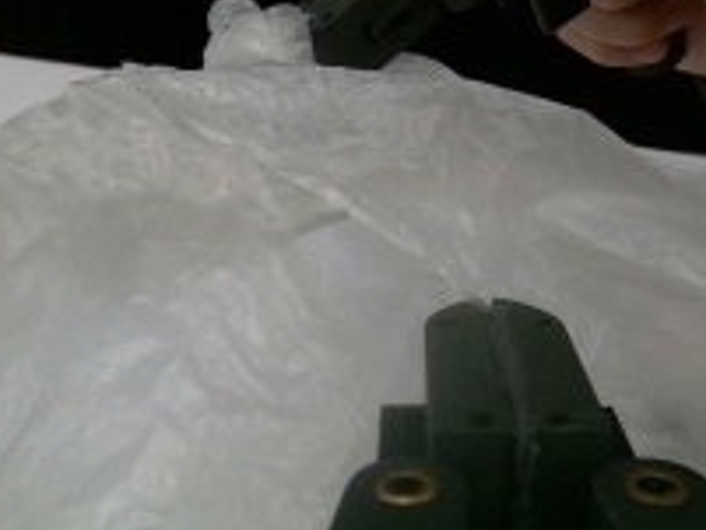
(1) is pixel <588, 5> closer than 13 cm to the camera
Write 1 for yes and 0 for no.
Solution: 0
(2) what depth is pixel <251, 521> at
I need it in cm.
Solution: 25.9 cm
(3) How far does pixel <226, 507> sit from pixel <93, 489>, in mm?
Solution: 47 mm
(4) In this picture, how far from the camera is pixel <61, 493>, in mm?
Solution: 267 mm
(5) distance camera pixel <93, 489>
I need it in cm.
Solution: 26.7 cm
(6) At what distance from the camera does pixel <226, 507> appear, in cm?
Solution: 26.2 cm
